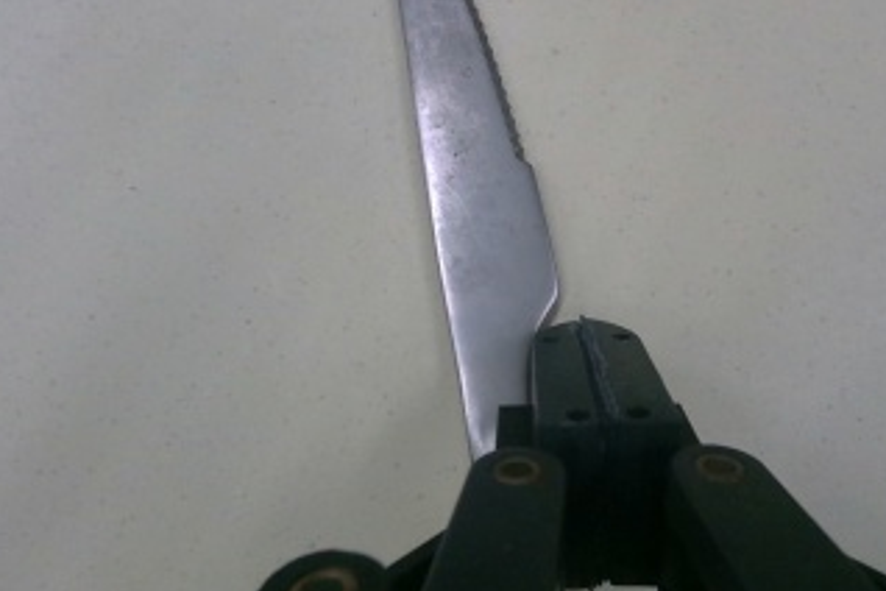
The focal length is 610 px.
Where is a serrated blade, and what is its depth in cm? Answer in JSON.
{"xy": [497, 266], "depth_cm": 10.4}
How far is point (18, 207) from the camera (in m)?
0.109
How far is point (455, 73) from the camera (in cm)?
12.0
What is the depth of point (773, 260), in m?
0.119
